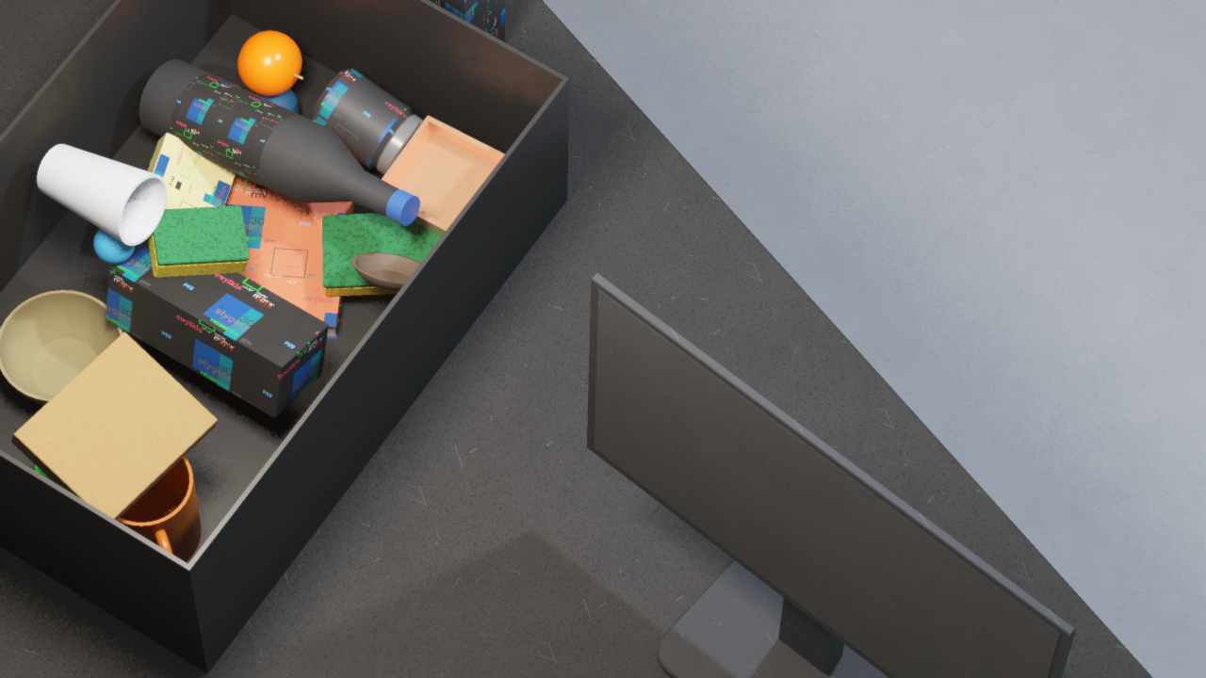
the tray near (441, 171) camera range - 3.78 m
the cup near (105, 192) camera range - 3.61 m
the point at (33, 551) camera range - 3.62 m
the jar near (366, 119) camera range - 3.79 m
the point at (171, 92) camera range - 3.78 m
